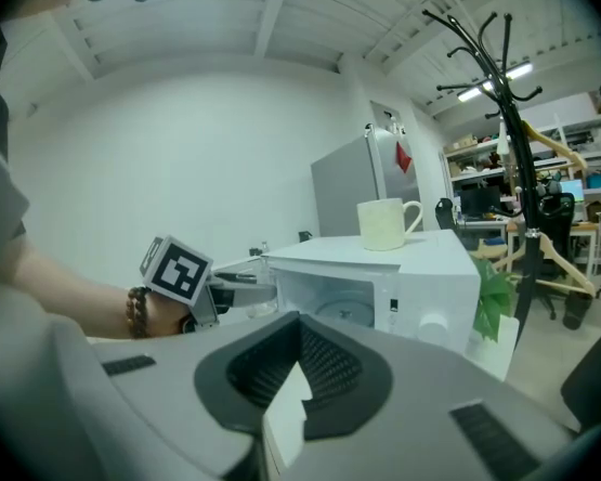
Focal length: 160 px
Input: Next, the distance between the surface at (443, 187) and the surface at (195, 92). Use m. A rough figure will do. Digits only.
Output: 3.49
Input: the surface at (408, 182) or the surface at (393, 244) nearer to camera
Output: surface at (393, 244)
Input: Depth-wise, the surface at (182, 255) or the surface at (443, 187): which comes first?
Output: surface at (182, 255)
